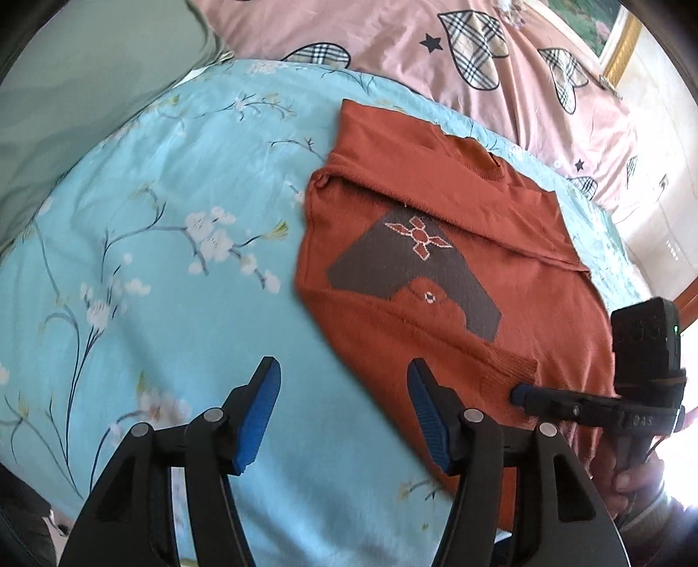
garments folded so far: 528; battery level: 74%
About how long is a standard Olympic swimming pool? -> A standard Olympic swimming pool is 50 metres long.
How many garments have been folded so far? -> 528 garments
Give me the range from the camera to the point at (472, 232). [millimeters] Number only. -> 285
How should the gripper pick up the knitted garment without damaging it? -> Pinch a fold of the fabric gently and lift slowly so the knit doesn't snag or stretch.
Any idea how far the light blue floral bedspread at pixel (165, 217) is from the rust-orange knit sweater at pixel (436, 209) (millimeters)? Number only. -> 264
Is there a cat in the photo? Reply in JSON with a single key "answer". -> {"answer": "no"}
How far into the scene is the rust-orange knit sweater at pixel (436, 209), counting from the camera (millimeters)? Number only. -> 273
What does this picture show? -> A black gripper is held over a bed with a blue floral cover, where a rust-orange knit garment lies partly folded.
